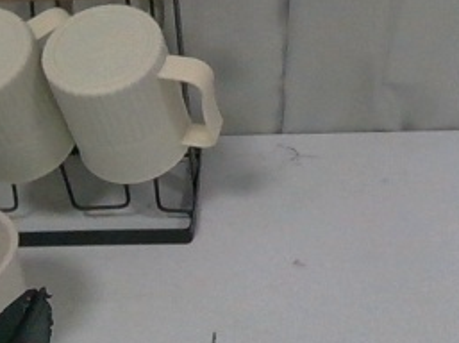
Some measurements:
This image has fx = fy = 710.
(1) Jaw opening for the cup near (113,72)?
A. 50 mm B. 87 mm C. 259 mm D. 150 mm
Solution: B
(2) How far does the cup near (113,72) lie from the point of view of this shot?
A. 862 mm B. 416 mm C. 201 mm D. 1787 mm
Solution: B
